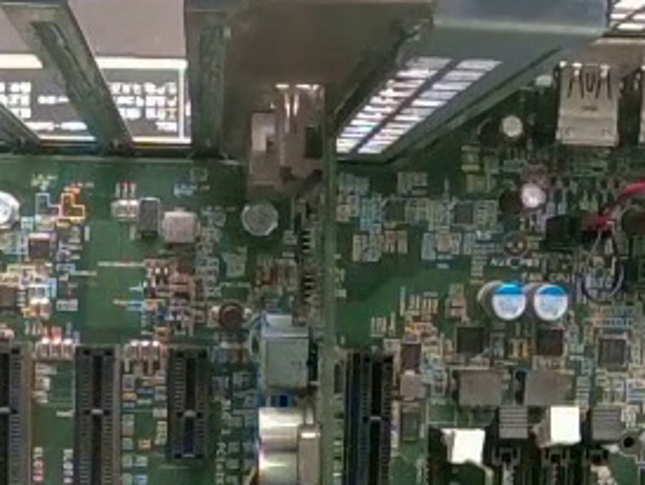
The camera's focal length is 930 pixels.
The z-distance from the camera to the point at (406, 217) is 8.6 inches.
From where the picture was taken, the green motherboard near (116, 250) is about 8.2 inches away.
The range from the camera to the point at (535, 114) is 8.3 inches.
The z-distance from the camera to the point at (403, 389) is 8.5 inches.
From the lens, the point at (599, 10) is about 4.3 inches away.
